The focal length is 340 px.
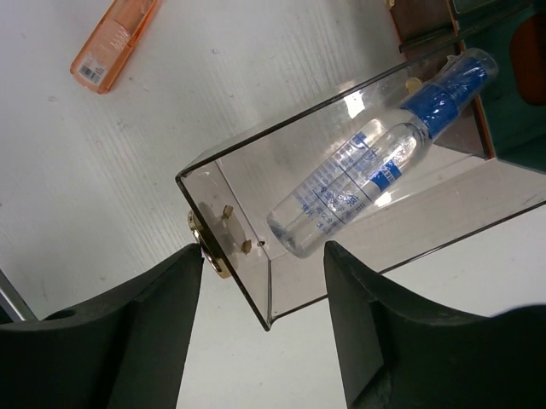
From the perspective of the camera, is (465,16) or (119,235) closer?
(465,16)

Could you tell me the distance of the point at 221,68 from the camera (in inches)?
9.56

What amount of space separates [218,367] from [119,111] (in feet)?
0.817

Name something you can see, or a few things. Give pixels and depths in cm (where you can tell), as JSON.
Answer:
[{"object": "blue cap", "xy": [432, 107], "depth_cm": 15.8}, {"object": "pulled-out clear drawer", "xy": [247, 149]}]

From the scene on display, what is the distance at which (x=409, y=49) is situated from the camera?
0.230 m

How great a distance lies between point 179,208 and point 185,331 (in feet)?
0.545

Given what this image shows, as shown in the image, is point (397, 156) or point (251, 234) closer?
point (397, 156)

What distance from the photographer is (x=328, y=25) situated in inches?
9.36

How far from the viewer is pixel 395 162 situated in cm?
16.0

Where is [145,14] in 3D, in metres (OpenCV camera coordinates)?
(-0.086, -0.128, 0.222)

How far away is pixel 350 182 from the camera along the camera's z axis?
0.535ft

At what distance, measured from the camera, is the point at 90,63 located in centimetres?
22.5

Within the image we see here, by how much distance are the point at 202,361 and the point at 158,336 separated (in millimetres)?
260

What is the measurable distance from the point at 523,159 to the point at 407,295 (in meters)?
0.142

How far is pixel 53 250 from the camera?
27.9cm

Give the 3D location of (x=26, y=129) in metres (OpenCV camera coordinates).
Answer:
(-0.185, -0.058, 0.248)

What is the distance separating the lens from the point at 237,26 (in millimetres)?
235
